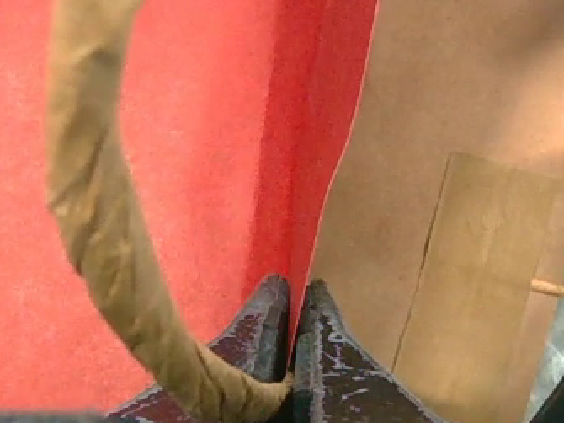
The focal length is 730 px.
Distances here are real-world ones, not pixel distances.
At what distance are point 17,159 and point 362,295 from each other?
13.7cm

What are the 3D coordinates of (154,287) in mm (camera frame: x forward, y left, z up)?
(67, 12, -7)

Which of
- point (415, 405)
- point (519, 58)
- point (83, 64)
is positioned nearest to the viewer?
point (83, 64)

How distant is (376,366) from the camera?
9.5 cm

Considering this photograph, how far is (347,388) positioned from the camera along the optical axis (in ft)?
0.289

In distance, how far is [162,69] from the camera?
26.1cm

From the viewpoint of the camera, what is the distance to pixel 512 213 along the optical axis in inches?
9.97

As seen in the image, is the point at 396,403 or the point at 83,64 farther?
the point at 396,403

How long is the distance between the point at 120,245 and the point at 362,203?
0.203m

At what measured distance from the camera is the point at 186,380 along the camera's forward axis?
0.073 m

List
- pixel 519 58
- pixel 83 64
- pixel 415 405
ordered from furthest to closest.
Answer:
pixel 519 58 → pixel 415 405 → pixel 83 64

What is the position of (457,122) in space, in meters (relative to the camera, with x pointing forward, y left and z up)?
(0.257, -0.063, 0.032)

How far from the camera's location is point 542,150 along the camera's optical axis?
25.0cm

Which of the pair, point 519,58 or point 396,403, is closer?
point 396,403

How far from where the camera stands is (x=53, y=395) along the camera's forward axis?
0.864ft

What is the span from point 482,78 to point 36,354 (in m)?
0.187

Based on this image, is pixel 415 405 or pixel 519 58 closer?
pixel 415 405

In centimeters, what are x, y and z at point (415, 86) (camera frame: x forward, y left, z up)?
(25.6, -4.8, 4.4)

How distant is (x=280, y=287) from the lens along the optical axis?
0.135 metres

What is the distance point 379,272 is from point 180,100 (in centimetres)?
9.4

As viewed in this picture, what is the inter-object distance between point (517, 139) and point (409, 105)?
0.040 meters

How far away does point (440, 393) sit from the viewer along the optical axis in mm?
257
